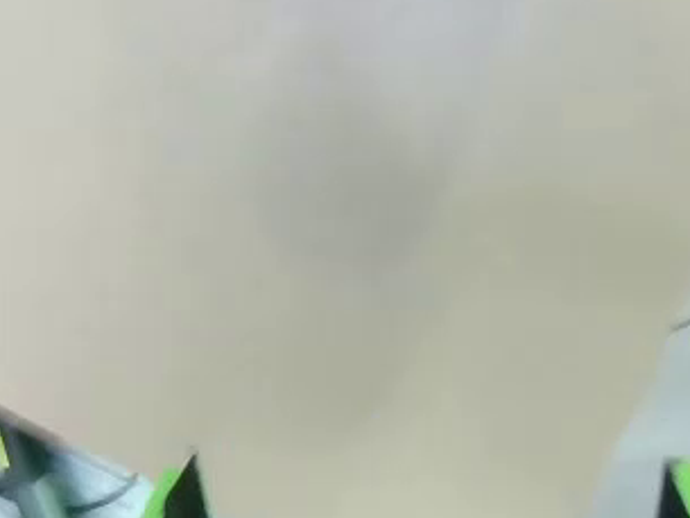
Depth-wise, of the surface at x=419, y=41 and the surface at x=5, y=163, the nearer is the surface at x=419, y=41.
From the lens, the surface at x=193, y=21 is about 0.372m away.
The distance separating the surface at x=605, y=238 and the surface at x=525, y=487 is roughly 0.141m.
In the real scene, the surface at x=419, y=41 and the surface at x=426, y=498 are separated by 0.238m, point to point.
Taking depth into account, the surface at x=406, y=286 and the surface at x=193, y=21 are 0.161m apart.
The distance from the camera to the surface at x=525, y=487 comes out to 0.407m.
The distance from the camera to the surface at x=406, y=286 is 0.388m.
